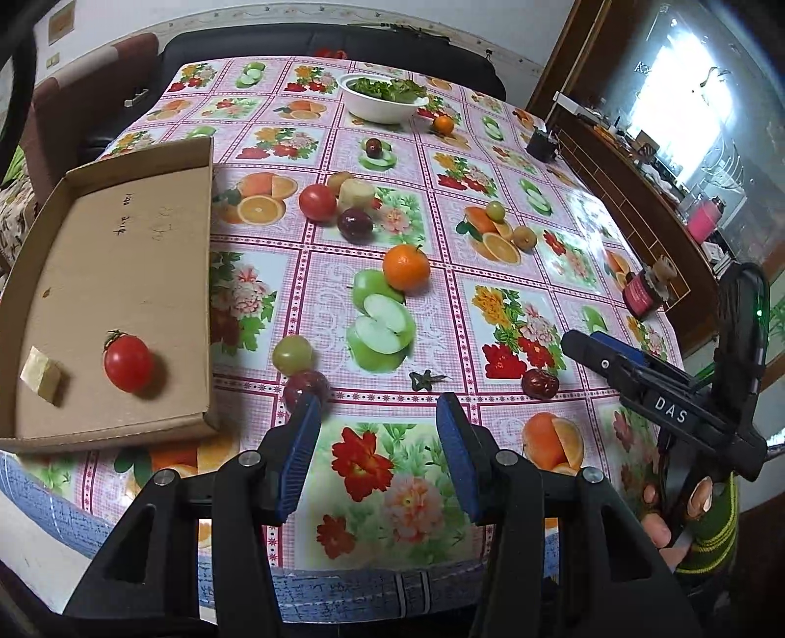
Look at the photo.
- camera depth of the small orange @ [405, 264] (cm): 21.6
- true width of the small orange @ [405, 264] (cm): 3.5
